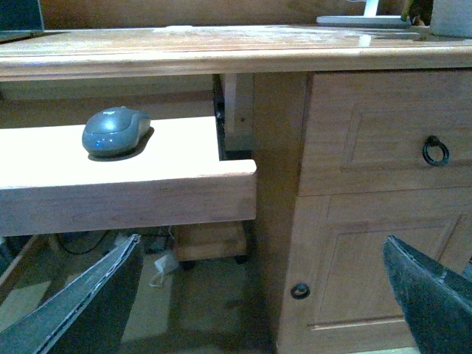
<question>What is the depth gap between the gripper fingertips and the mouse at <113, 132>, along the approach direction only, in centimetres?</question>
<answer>18.0 cm or so.</answer>
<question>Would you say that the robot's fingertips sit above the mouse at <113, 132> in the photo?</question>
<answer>No.</answer>
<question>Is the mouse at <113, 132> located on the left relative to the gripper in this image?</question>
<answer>yes</answer>
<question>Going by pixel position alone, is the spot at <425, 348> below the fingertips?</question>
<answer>Yes.</answer>
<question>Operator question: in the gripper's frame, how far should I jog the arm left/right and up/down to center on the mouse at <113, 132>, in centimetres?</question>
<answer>It's 12.1 cm left and 2.7 cm down.</answer>
